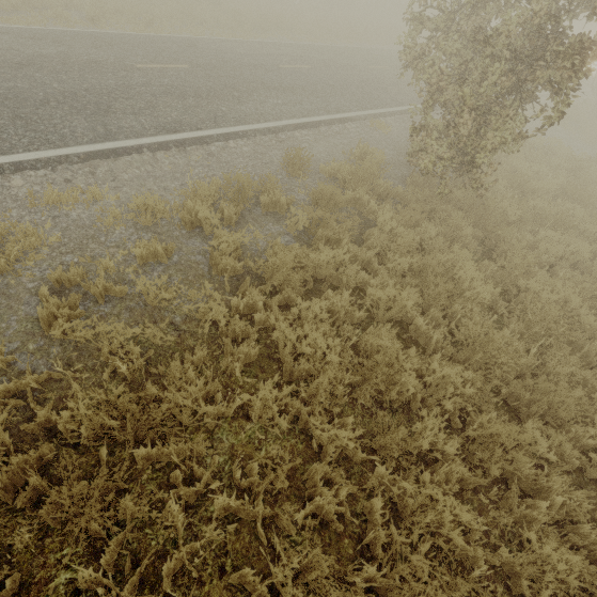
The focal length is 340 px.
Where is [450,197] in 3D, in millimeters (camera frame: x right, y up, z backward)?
(3194, 2150, -7248)

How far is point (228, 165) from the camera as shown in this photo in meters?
6.66

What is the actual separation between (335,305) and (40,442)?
11.3 ft

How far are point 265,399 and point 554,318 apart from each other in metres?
4.19

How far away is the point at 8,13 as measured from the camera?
10110 millimetres

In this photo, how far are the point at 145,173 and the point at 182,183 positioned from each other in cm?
65

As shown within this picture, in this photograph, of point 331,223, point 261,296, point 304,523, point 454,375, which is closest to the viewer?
point 304,523

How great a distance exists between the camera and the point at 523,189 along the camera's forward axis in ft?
28.2

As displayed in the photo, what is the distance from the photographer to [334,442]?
11.1 ft

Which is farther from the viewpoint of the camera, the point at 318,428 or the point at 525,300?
the point at 525,300

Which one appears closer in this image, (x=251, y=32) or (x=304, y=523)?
(x=304, y=523)

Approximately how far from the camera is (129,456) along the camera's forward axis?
10.2ft

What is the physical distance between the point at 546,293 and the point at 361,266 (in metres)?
2.81

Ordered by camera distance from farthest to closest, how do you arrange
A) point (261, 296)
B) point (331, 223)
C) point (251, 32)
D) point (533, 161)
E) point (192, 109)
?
point (251, 32), point (533, 161), point (192, 109), point (331, 223), point (261, 296)

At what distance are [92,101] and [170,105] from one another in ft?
5.09

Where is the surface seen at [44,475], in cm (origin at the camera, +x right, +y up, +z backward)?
(-214, -149, -286)

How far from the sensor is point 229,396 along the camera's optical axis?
369 centimetres

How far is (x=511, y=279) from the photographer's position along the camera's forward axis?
19.3ft

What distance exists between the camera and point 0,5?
10235 millimetres

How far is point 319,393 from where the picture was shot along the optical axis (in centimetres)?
360

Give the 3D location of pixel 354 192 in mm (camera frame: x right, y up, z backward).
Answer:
(1037, 1992, -6389)

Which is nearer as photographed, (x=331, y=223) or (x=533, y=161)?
(x=331, y=223)

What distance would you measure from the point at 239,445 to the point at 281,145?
6.67 metres
